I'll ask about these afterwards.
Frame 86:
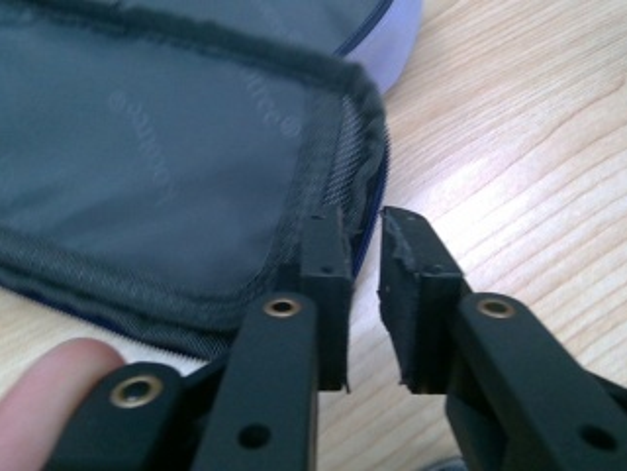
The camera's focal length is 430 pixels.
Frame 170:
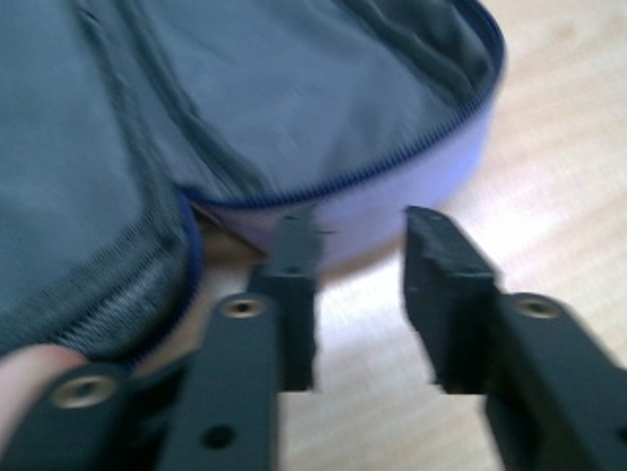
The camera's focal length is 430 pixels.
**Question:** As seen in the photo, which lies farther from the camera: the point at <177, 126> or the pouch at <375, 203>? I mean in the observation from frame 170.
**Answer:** The point at <177, 126>

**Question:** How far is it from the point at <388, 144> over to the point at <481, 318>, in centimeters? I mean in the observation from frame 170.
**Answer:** 11.1 cm

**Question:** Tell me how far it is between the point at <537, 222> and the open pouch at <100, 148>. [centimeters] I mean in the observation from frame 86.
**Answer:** 15.6 cm

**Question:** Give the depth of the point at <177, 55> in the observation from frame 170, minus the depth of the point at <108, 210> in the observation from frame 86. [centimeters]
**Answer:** 6.0 cm

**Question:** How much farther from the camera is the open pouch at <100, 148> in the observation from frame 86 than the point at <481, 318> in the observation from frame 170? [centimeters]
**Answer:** 6.5 cm

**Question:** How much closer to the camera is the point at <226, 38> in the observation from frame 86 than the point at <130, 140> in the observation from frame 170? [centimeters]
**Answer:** 2.9 cm

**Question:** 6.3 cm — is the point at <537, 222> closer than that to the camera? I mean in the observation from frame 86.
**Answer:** No

